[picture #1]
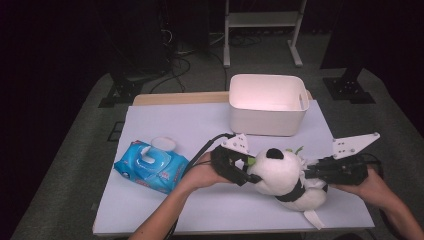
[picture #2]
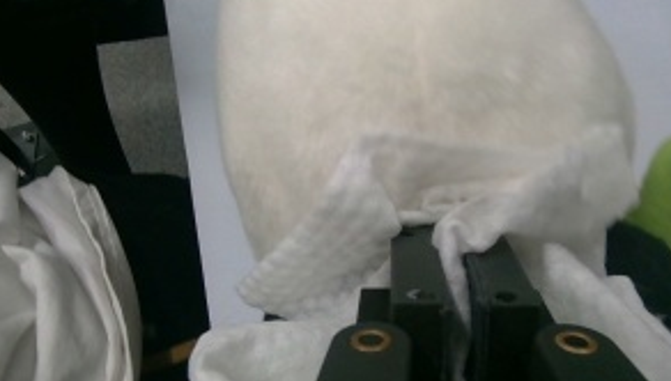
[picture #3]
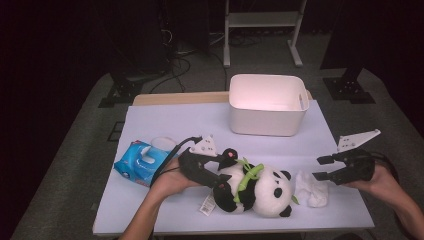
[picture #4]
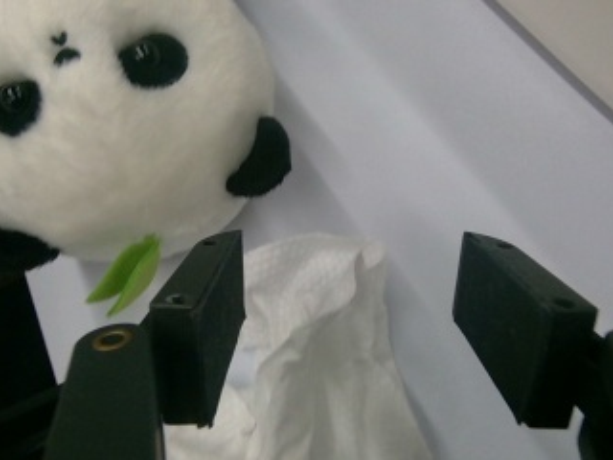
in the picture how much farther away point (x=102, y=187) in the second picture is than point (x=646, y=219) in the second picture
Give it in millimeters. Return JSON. {"result_mm": 190}
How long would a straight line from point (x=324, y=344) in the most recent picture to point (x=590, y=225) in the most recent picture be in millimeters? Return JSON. {"result_mm": 144}
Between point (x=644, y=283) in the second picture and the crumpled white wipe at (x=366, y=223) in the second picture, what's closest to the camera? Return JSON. {"result": "crumpled white wipe at (x=366, y=223) in the second picture"}
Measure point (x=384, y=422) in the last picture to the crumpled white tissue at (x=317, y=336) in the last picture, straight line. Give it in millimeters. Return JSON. {"result_mm": 45}
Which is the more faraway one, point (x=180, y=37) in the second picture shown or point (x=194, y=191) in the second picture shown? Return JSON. {"result": "point (x=180, y=37) in the second picture shown"}
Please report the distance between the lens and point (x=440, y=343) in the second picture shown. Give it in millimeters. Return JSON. {"result_mm": 74}
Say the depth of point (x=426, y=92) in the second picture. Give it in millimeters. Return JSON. {"result_mm": 114}
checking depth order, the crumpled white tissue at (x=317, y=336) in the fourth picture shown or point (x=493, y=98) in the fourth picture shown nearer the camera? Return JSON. {"result": "crumpled white tissue at (x=317, y=336) in the fourth picture shown"}
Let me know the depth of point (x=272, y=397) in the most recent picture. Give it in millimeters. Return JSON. {"result_mm": 160}
